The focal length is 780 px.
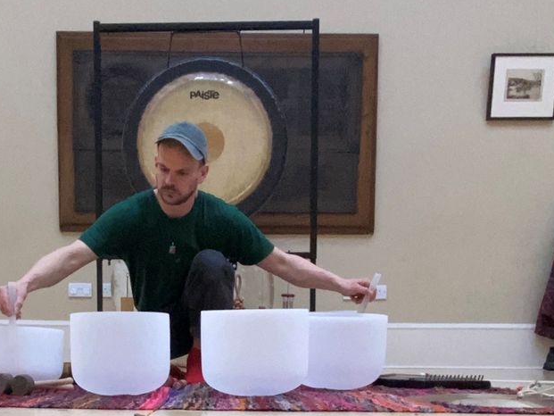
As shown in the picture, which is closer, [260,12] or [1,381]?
[1,381]

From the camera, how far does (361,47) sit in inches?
139

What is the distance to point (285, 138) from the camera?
253 centimetres

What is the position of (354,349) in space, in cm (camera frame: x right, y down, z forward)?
(19, 35, 196)

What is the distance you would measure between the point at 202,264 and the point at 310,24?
0.86m

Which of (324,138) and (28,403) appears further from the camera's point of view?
(324,138)

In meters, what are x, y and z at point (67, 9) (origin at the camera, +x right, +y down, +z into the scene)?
(-0.95, -0.89, 3.46)

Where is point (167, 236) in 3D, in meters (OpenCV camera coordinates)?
(-0.30, 0.08, 2.14)

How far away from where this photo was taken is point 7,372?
2020 millimetres

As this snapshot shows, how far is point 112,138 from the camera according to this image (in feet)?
11.4

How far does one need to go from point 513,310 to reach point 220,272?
2.02 metres

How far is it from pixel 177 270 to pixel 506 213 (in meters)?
1.96

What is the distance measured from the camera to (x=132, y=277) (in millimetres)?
2258

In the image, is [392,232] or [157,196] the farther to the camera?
[392,232]

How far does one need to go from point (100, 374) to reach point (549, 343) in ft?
8.05

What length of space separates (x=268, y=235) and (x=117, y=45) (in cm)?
108

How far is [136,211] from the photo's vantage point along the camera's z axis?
2.14 meters

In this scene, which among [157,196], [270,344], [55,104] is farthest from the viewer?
[55,104]

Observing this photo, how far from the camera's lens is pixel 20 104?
3462 millimetres

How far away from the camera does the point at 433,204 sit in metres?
3.60

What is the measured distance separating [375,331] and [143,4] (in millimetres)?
2126

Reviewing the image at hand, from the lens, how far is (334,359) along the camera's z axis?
6.50ft

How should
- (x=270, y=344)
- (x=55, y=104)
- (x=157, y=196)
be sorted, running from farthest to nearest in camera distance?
(x=55, y=104), (x=157, y=196), (x=270, y=344)
